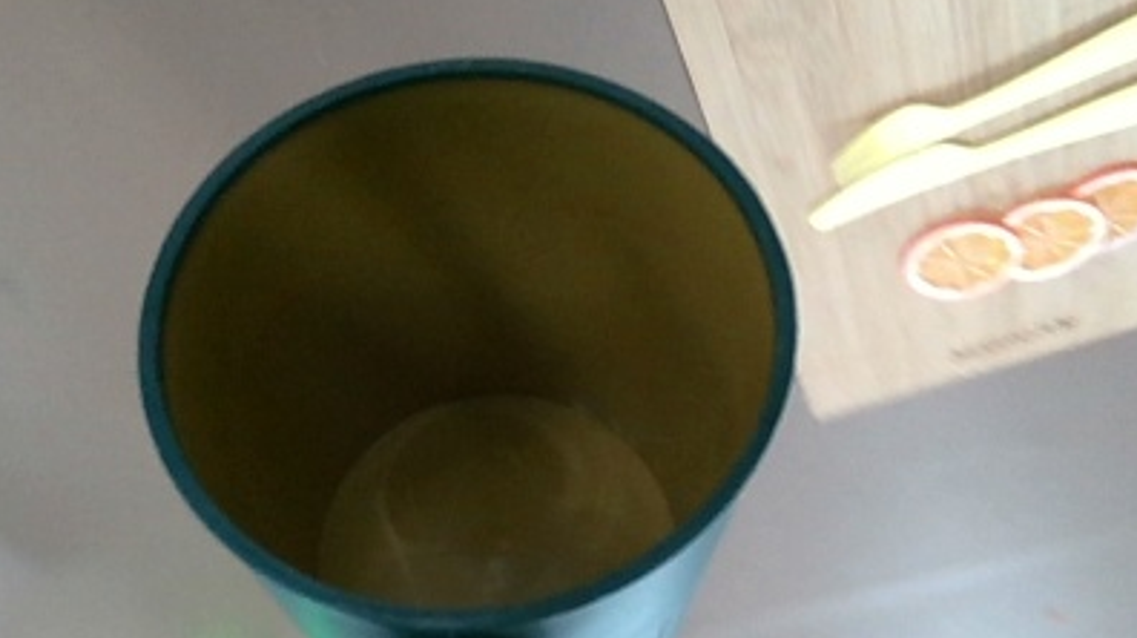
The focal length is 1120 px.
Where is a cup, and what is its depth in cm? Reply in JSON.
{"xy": [472, 357], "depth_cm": 21.0}
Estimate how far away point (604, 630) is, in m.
0.135
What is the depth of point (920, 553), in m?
0.850
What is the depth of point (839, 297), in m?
0.598
